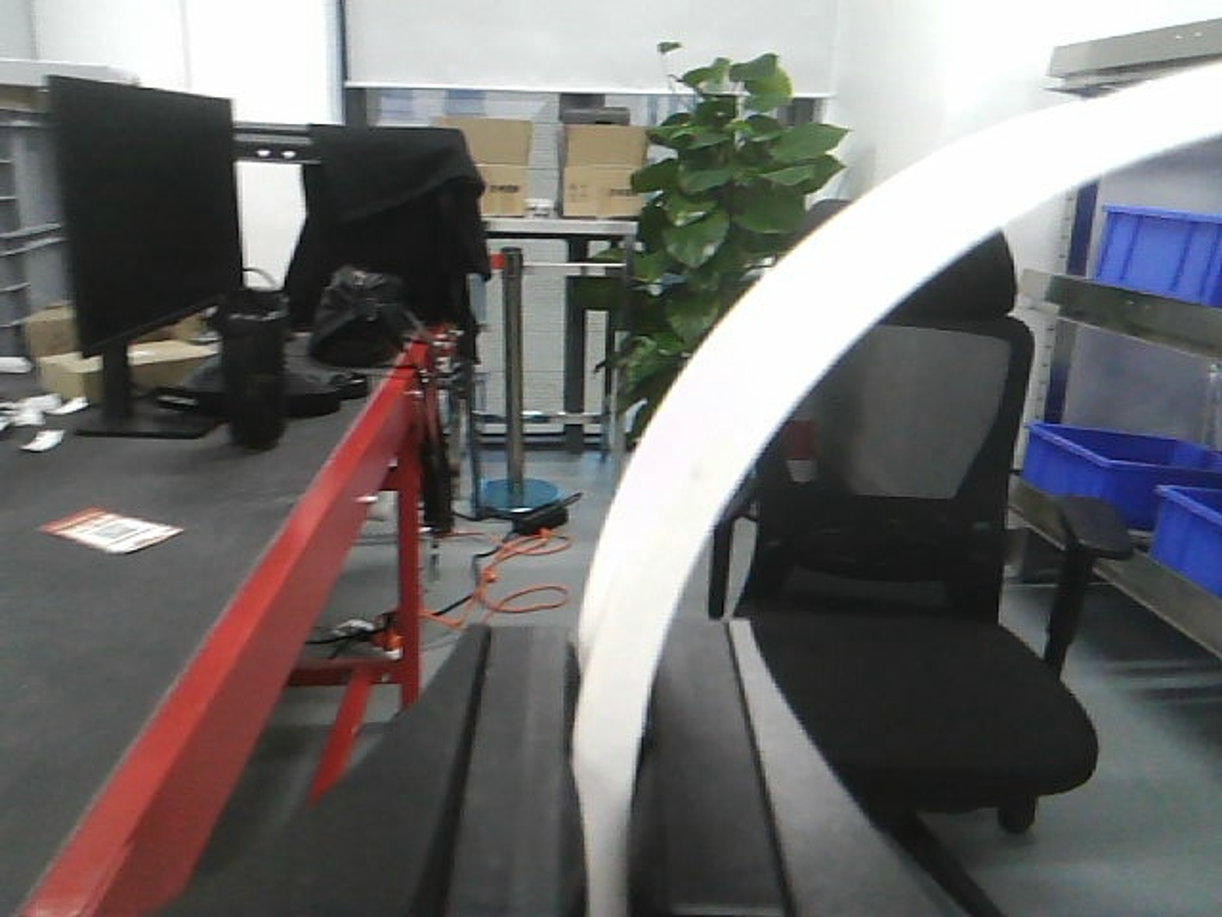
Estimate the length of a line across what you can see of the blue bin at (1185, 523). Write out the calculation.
Actual size: about 19.0 cm
Edges: (1185, 488), (1185, 575)
Size in the image = 575 - 488 = 87 px
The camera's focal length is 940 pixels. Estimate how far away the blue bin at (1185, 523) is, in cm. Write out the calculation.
Depth = focal length * actual size / size in the image = 940 * 19.0 / 87 = 205.3 cm
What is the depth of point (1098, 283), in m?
2.27
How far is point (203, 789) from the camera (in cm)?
64.1
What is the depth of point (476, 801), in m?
0.08
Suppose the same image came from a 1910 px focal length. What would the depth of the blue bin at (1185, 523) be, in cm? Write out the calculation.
Depth = focal length * actual size / size in the image = 1910 * 19.0 / 87 = 417.1 cm
